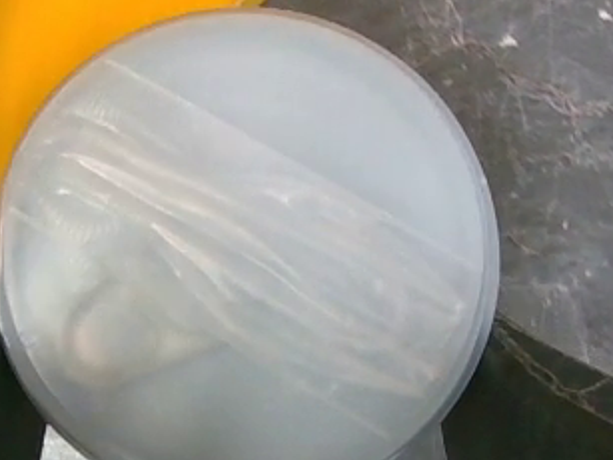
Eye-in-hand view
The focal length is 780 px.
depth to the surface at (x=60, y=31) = 205 mm.
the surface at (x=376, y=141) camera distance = 117 mm.
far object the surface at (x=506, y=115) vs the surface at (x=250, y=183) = The surface at (x=506, y=115).
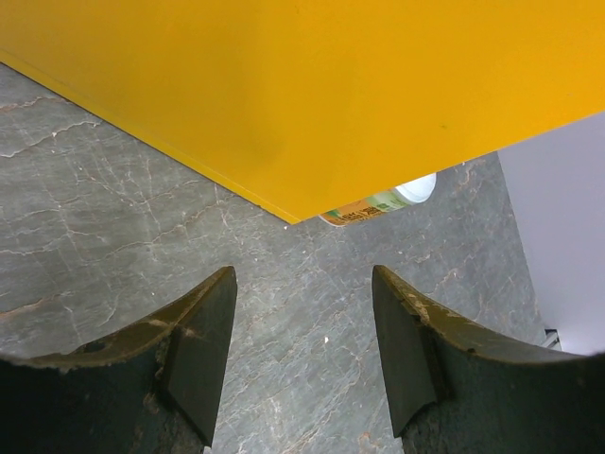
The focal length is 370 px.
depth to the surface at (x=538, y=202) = 714 mm.
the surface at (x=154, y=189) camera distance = 231 mm.
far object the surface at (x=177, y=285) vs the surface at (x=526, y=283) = The surface at (x=526, y=283).
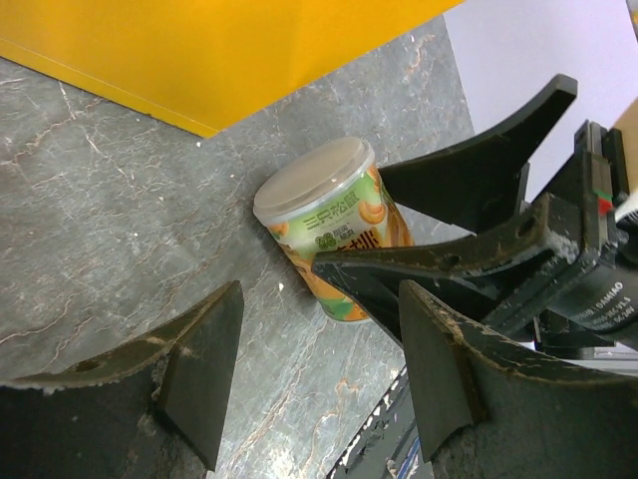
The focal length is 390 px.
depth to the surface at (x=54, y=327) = 146 mm.
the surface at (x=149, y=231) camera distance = 182 mm.
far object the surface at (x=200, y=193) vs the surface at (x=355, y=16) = The surface at (x=200, y=193).
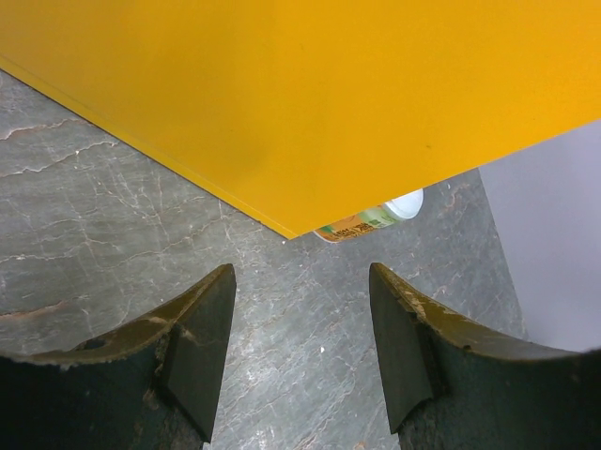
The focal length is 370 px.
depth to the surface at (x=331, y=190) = 249 mm.
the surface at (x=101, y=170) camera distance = 225 mm.
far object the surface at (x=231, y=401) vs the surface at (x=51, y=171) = The surface at (x=231, y=401).
